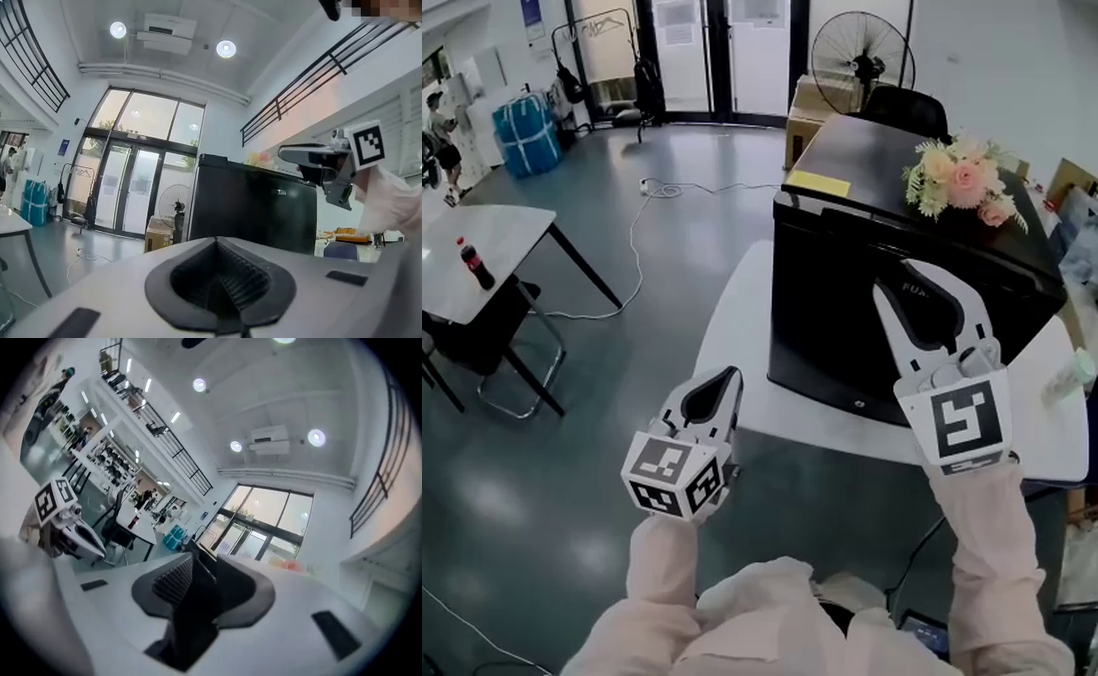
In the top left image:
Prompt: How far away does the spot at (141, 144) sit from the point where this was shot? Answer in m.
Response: About 3.32 m.

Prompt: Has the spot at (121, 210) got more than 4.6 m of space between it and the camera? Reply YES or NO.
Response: NO

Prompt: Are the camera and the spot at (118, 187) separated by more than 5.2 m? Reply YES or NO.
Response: NO

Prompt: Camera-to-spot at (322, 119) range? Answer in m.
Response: Approximately 1.39 m.

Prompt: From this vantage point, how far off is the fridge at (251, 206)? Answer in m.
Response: Roughly 0.30 m.

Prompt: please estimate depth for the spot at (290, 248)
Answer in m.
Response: 0.29 m from the camera.

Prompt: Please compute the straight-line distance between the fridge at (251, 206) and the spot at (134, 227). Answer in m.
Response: Straight line: 3.54 m.

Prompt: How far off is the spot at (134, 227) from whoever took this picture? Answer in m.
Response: I'd estimate 2.78 m.

